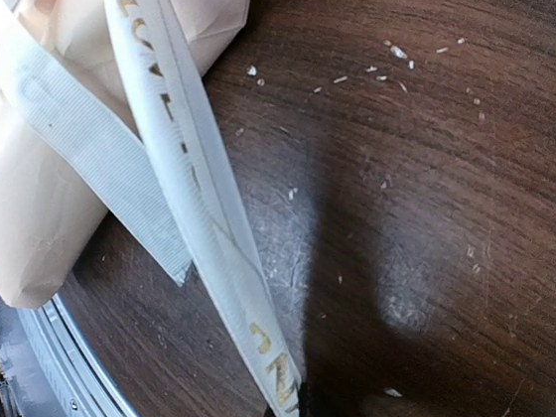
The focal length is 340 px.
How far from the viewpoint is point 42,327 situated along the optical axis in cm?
24.9

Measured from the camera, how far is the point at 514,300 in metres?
0.063

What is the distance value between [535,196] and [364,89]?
2.00 inches

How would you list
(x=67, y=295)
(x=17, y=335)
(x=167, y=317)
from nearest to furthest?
(x=167, y=317), (x=67, y=295), (x=17, y=335)

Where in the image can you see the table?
(447, 179)

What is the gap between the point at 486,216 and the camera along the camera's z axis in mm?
67

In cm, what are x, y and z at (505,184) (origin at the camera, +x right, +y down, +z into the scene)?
(5.2, -0.6, 6.5)

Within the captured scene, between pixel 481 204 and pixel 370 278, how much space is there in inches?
1.33

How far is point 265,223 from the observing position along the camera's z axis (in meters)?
0.103

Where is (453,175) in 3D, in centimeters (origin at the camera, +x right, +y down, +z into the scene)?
(4.1, -0.8, 7.2)

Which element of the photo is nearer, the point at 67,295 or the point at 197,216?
the point at 197,216

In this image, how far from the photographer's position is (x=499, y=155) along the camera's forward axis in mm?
65

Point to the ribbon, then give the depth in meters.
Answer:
[184,179], 0.053 meters

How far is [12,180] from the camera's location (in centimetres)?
10.8

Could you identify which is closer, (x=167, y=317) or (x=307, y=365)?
(x=307, y=365)

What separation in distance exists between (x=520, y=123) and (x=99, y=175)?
123 millimetres

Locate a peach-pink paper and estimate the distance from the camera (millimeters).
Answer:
[25, 208], 117 millimeters

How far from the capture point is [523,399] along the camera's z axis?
5.9cm

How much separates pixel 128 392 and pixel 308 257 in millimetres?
148

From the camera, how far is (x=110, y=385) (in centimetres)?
17.4
